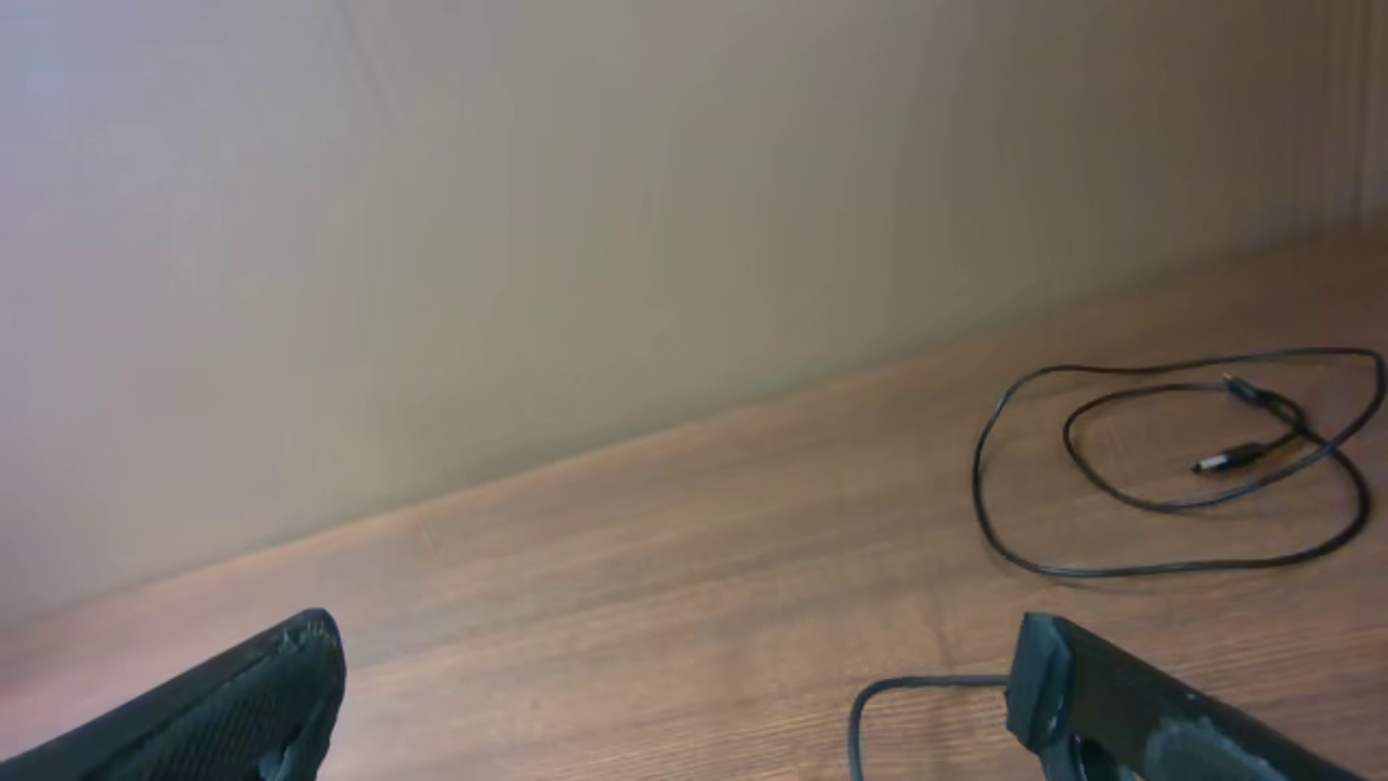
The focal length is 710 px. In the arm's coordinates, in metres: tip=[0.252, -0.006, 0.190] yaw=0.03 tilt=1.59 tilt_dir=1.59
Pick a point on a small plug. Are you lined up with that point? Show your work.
Small plug: pixel (1245, 454)
Spot straight below the gripper: below the image
Gap right in the image: about 0.245 m
Gap up in the image: about 0.254 m
Image right, in the arm's axes = (cos(yaw), sin(yaw)) = (cos(0.03), sin(0.03)) = (1.000, 0.030)
Image up, in the arm's axes = (-sin(yaw), cos(yaw)) = (-0.030, 1.000)
Move = gap right * image right + gap up * image up = 0.245 * (1.000, 0.030) + 0.254 * (-0.030, 1.000) = (0.237, 0.261) m
Target = tip + move = (0.252, -0.006) + (0.237, 0.261) = (0.489, 0.255) m
Length of the move = sqrt(0.237^2 + 0.261^2) = 0.353 m
Lined up (within 0.02 m)? 0.353 >= 0.02, so no
